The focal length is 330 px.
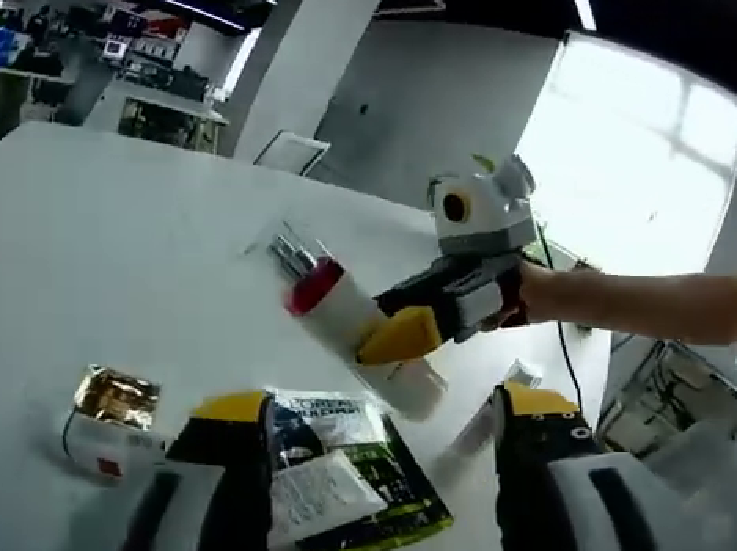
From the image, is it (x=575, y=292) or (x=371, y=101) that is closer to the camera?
(x=575, y=292)

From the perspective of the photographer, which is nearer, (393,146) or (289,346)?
(289,346)

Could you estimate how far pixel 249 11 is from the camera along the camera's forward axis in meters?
4.11

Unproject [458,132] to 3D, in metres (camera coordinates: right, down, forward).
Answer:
(0.786, -1.249, 2.656)

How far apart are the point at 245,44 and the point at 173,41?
1.32 metres

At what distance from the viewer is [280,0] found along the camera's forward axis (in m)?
2.22

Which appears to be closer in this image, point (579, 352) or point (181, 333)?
point (181, 333)

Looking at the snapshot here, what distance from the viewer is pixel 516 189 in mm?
233

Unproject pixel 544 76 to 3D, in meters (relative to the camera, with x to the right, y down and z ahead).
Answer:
(1.470, -1.635, 2.120)

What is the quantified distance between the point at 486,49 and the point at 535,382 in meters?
3.23

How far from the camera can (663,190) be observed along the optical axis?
5.299 feet

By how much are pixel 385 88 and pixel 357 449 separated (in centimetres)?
355.2

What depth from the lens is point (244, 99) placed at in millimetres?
2441

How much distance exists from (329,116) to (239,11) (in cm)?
317.8

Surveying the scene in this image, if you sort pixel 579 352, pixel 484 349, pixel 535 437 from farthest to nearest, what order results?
pixel 579 352, pixel 484 349, pixel 535 437

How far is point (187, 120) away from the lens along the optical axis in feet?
9.33

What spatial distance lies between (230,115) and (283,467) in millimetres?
3100

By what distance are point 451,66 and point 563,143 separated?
1338mm

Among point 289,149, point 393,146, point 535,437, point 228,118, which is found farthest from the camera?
point 393,146

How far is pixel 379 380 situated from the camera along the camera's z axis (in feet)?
0.66

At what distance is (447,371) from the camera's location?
0.42 meters

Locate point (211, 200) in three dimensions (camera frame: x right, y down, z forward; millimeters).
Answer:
(-321, -145, 609)

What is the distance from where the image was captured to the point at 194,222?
1.615ft
